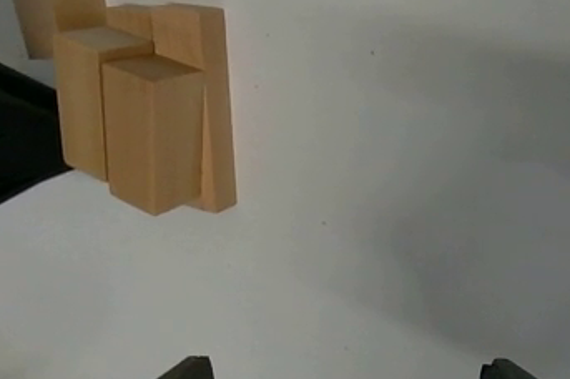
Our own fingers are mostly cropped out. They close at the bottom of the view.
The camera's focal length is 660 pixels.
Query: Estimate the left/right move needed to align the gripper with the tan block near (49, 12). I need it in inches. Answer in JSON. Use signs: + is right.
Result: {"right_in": -4.4}
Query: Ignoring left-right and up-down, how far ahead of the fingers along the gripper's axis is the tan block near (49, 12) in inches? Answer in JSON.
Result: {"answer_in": 6.1}
